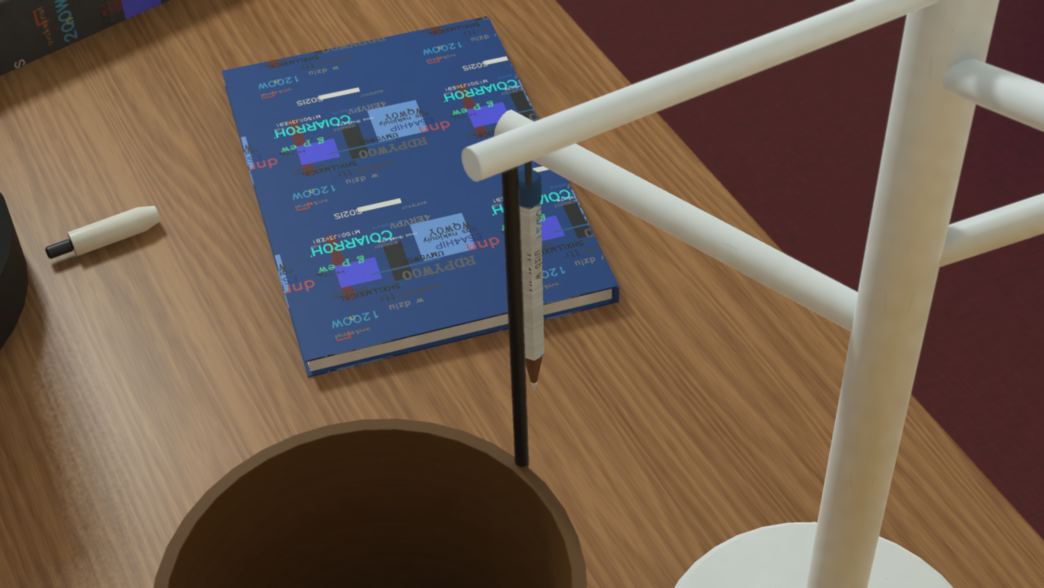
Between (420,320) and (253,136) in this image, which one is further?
(253,136)

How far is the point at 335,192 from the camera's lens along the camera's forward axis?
70.4 cm

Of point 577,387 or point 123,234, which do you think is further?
point 123,234

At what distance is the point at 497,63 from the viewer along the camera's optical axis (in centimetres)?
76.1

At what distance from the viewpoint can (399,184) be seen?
2.317ft

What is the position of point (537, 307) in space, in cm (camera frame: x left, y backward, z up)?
(-0.5, -52.0, -0.4)

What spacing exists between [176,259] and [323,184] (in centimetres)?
7.0

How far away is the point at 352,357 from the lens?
64.8 cm

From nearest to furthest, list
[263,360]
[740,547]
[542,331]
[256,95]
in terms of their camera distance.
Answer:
1. [542,331]
2. [740,547]
3. [263,360]
4. [256,95]

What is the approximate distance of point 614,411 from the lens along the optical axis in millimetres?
630

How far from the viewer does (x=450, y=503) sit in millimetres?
376

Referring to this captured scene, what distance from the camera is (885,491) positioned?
465 mm

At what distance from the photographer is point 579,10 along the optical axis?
2.35 metres

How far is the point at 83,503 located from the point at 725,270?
0.885 feet

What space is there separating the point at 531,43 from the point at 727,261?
368mm

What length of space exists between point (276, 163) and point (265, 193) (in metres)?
0.02

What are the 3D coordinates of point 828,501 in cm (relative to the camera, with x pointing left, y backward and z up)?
(-8.8, -47.3, -6.0)
